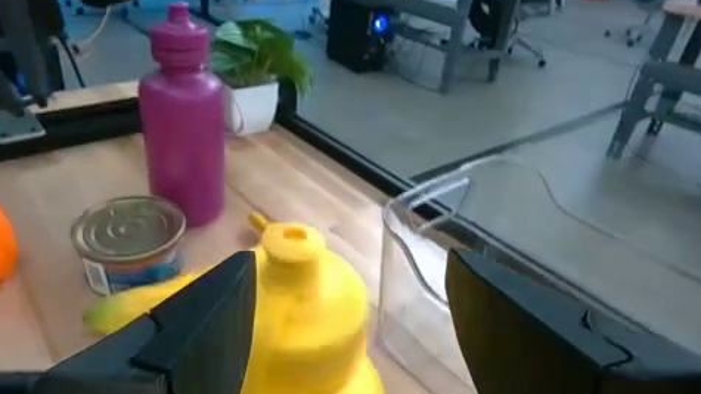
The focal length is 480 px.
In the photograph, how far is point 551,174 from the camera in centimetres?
253.5

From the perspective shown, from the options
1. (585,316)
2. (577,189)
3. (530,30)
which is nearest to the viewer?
(585,316)

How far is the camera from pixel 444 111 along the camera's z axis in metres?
3.11

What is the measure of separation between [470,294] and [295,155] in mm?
511

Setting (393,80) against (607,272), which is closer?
(607,272)

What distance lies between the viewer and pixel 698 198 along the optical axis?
248.7 centimetres

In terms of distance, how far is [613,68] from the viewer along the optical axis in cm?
429.8

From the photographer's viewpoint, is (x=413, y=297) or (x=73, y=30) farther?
(x=73, y=30)

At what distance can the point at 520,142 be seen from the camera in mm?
2834

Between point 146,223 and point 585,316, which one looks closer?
point 585,316

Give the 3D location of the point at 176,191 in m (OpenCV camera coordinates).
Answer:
(-0.158, -0.006, 0.425)

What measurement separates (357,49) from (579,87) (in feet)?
5.66

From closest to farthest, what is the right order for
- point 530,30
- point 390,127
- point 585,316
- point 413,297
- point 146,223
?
point 585,316
point 146,223
point 413,297
point 390,127
point 530,30

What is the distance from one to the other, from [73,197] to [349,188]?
28.8 cm

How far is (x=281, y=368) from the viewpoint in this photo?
5.14 inches

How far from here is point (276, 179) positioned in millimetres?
539

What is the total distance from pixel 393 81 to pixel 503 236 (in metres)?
3.14

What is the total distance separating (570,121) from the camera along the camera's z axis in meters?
3.19

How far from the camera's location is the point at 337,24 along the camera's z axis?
360.5 cm

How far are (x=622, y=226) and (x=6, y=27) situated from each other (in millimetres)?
2415

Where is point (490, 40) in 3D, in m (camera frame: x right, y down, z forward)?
(1.030, -1.158, 3.613)

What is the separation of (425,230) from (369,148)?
210.4 centimetres

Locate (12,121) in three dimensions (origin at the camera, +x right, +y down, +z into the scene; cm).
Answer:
(-39.3, -8.8, 52.7)
